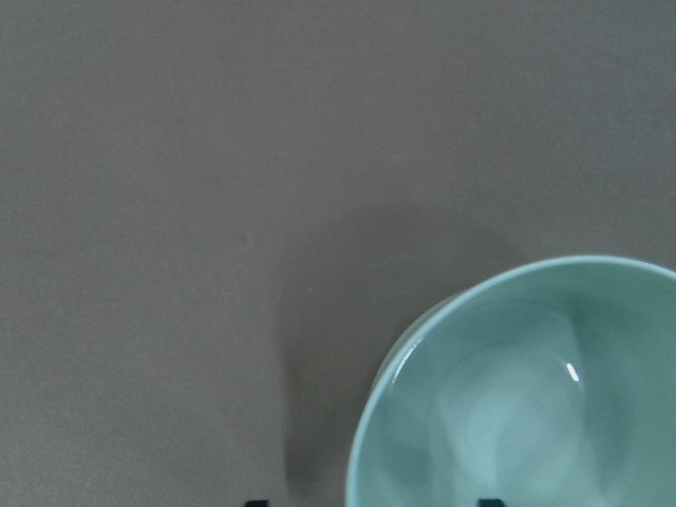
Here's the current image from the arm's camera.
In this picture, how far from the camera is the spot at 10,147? 0.150 meters
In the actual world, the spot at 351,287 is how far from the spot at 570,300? 0.071 meters
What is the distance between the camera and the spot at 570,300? 0.160 meters
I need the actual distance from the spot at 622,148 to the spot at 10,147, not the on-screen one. 0.199 meters
